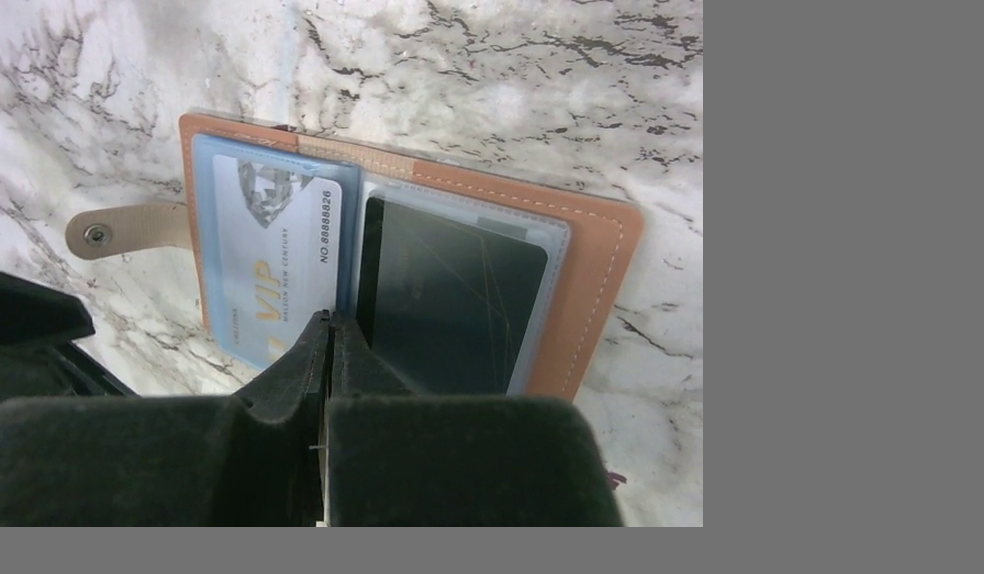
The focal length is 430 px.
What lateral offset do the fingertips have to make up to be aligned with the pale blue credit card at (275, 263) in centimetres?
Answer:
2.3 left
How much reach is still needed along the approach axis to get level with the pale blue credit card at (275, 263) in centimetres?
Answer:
2.0
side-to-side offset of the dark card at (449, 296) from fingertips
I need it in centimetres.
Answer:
3.3 right
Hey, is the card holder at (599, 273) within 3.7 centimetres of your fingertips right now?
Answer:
no
